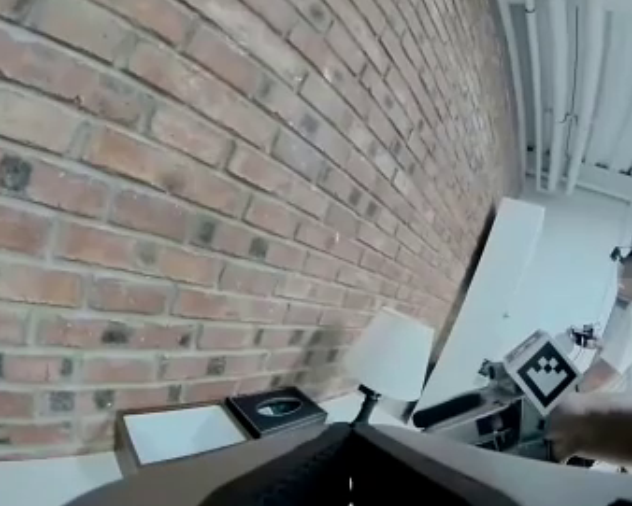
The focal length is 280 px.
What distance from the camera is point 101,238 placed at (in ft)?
1.06

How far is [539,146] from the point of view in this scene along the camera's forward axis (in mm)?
1772

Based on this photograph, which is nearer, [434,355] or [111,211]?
[111,211]

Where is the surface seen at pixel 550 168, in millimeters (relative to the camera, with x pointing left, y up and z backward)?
(-2001, 781, -1933)

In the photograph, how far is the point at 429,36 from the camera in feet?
2.20

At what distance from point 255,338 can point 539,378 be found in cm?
49.4

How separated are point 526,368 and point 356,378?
418 millimetres

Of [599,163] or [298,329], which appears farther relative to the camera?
[599,163]

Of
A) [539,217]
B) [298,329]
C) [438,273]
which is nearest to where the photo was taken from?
[298,329]

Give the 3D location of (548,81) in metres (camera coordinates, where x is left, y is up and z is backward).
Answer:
(-1.367, 1.091, -1.249)

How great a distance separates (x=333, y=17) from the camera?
0.46 m

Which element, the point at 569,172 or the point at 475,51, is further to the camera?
the point at 569,172

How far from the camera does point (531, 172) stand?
236.8 cm

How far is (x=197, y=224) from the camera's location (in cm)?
41.5

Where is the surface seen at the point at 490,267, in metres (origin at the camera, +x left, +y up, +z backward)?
(-1.053, -0.077, -1.509)

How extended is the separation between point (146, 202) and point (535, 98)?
2.12m

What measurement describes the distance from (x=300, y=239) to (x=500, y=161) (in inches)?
65.04

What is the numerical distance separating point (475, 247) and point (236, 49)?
1.71 m

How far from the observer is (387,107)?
644mm

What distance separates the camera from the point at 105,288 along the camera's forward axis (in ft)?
1.12

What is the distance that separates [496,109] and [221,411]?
175.4cm

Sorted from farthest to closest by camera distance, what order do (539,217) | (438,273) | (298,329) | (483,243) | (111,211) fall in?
(483,243) → (539,217) → (438,273) → (298,329) → (111,211)

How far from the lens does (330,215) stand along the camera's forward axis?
0.61 meters
